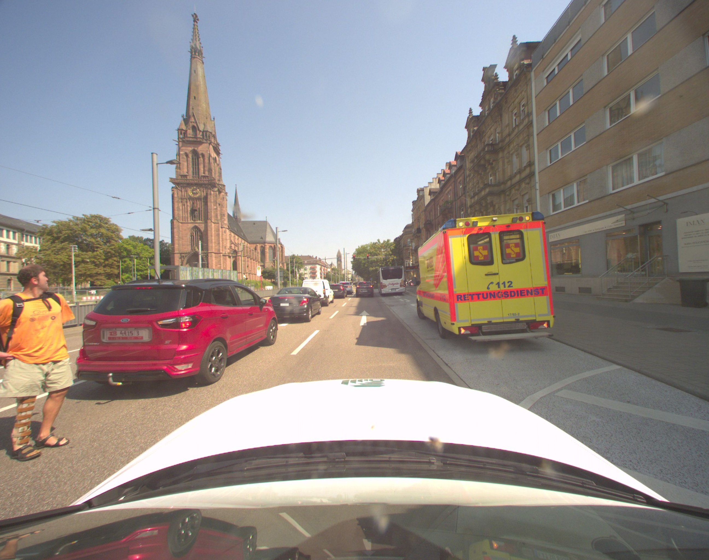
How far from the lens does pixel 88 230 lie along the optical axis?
5783 cm

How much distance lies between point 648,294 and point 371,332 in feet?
40.7

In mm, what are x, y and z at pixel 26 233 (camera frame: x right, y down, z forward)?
(-94207, -12643, 75092)

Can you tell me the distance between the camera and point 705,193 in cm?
1018

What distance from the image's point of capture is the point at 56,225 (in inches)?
2235

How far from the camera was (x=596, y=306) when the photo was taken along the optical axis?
35.2 ft

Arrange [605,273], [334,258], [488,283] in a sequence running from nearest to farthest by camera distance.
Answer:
[488,283]
[605,273]
[334,258]

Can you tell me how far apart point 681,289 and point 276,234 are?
34.0 m

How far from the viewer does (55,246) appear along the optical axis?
5424 centimetres

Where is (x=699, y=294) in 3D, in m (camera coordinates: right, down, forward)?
(12.13, 0.58, 9.47)

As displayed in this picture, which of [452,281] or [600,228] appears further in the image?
[600,228]

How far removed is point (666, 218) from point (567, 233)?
555cm

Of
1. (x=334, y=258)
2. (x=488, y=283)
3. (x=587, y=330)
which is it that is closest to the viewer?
(x=488, y=283)

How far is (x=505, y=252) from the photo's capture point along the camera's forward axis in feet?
18.2

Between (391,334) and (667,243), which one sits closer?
(391,334)

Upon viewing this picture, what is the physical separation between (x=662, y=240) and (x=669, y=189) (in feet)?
7.02

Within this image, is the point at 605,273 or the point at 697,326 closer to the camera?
the point at 697,326

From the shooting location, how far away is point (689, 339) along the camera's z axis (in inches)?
209

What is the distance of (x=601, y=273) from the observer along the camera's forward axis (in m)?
14.8

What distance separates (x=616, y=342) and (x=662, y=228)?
11.0 m

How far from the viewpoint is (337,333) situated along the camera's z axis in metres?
8.03

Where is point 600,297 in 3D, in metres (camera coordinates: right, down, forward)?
(11.63, 0.90, 12.81)

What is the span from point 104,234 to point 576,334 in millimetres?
83490
